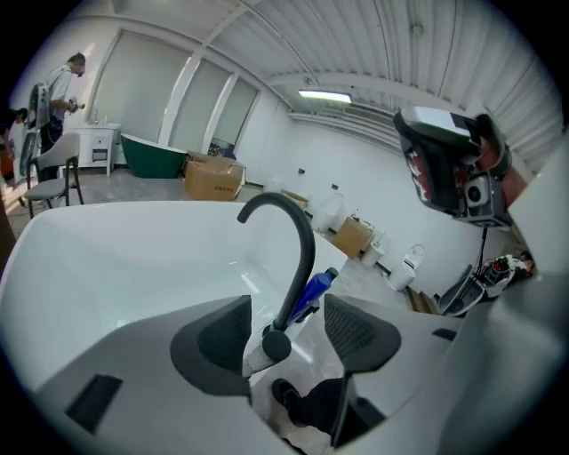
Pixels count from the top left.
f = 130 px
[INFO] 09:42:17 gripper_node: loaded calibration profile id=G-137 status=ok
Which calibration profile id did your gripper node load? The gripper node loaded calibration profile G-137.
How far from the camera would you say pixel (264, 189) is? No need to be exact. 3.9 m
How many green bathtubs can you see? There is one green bathtub.
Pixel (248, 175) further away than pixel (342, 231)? yes
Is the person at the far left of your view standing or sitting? Standing
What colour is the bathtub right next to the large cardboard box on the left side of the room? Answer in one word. Green
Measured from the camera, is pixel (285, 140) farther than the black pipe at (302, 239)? yes
